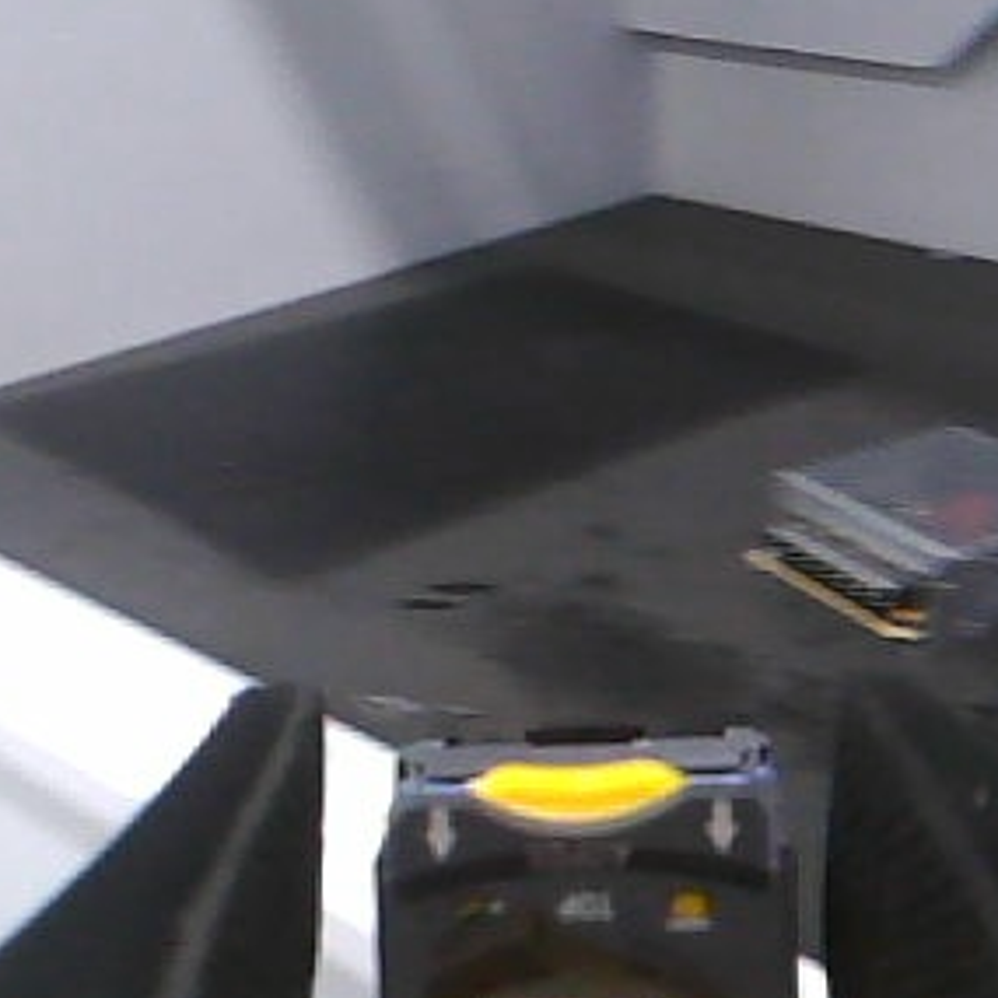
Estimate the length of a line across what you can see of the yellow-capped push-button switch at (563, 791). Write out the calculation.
Real span ≈ 1.5 cm
Opposite edges: (478, 796), (684, 786)
Span in the image = √((684 - 478)² + (796 - 786)²) = 206 px
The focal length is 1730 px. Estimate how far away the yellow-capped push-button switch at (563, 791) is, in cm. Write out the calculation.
Depth = focal length · real span / span in the image = 1730 · 1.5 / 206 = 12.6 cm
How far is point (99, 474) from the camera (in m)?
0.817
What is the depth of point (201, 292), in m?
1.029
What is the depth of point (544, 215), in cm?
126.8
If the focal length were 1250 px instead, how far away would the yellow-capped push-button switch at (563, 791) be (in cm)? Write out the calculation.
Depth = focal length · real span / span in the image = 1250 · 1.5 / 206 = 9.1 cm
